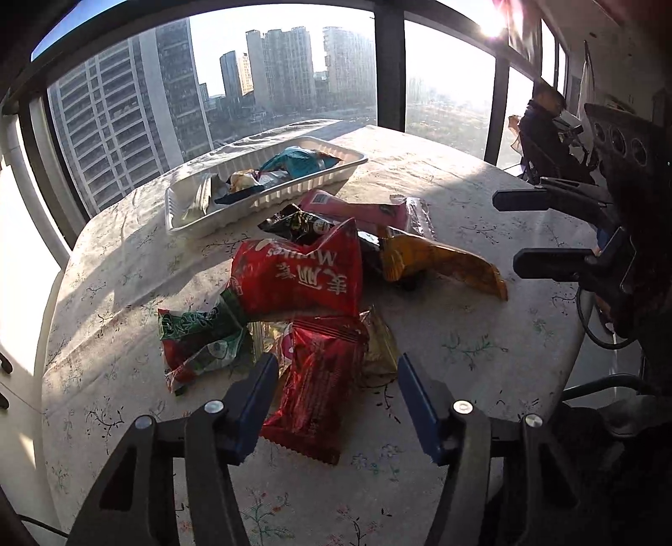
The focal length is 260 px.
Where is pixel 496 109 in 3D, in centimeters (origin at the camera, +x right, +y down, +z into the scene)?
(109.0, -124.0, 117.2)

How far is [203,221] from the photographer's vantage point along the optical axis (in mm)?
241

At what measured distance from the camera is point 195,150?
0.573m

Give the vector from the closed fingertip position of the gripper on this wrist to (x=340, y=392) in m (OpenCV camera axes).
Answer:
(0.002, 0.016, -0.009)

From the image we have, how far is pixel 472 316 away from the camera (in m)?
0.172

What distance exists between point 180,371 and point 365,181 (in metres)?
0.311

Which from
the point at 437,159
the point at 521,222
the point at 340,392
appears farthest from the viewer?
the point at 437,159

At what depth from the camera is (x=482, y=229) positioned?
9.63 inches

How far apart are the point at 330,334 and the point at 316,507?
3.78 inches

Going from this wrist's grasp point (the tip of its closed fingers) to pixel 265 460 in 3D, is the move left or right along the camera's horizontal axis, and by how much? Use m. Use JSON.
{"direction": "left", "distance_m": 0.039}

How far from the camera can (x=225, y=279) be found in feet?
0.705

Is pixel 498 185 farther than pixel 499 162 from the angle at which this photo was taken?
No

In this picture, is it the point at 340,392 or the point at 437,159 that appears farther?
the point at 437,159

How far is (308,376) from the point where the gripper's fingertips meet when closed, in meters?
0.018

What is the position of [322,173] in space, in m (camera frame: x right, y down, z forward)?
(-0.017, -0.140, 0.286)

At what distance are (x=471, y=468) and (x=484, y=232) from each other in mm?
256

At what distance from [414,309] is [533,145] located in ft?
5.111

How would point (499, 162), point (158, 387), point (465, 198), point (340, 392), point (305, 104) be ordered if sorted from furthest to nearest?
point (499, 162) → point (305, 104) → point (465, 198) → point (158, 387) → point (340, 392)

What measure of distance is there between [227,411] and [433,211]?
279 millimetres

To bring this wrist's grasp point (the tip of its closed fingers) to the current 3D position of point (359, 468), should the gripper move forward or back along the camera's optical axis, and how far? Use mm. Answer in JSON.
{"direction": "back", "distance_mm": 18}

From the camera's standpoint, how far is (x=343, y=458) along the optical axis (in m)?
0.117

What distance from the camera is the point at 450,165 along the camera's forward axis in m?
0.377

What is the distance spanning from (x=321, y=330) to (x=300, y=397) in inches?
1.44

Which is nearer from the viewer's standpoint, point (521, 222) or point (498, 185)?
point (521, 222)

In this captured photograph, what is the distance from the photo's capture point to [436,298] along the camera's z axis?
0.611 ft

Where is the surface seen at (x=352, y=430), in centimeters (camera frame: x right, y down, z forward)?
(0.9, 7.7, 12.7)

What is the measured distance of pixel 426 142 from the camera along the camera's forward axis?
47.8 cm
